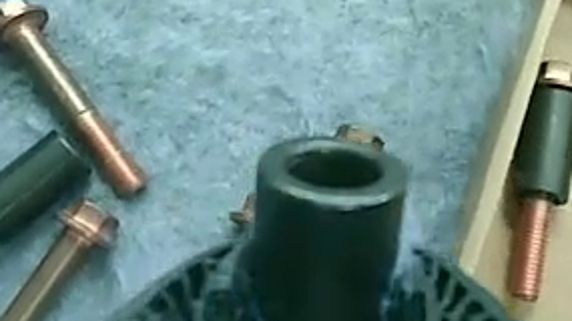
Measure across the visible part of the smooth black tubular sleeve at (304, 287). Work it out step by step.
Real span ~ 1.8 cm
Edges: (236, 279), (383, 298)
Span in the image = sqrt((383 - 236)**2 + (298 - 279)**2) = 148 px
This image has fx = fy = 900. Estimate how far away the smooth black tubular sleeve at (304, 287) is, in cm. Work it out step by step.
Distance from the camera = focal length * real span / span in the image = 900 * 1.8 / 148 = 10.9 cm
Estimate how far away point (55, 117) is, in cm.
29.2
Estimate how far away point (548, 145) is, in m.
0.278
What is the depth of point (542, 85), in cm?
28.5
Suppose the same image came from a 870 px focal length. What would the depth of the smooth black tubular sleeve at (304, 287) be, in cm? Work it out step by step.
Distance from the camera = focal length * real span / span in the image = 870 * 1.8 / 148 = 10.6 cm
